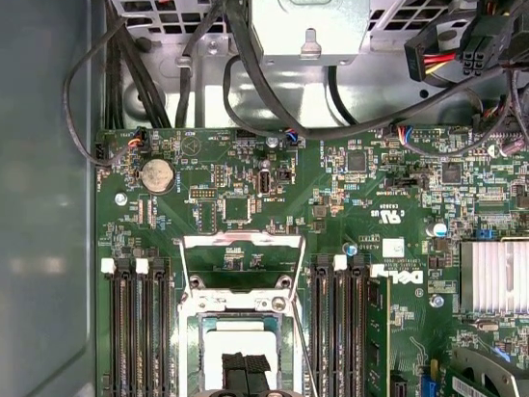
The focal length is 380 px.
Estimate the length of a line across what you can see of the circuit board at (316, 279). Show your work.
Physical size ≈ 22.4 cm
Endpoints: (96, 276), (459, 281)
Size in the image = √((459 − 96)² + (281 − 276)²) = 363 px
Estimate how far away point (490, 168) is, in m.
0.23
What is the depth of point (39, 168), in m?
0.18
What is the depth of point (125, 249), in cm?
23.8
